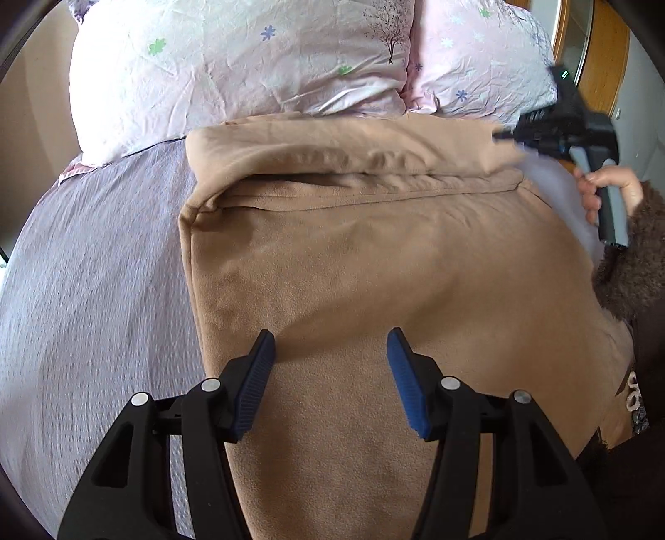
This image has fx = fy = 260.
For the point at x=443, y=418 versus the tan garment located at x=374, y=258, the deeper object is the tan garment located at x=374, y=258.
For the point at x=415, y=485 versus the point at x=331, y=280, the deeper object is the point at x=331, y=280.
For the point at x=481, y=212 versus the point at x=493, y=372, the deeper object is the point at x=481, y=212.
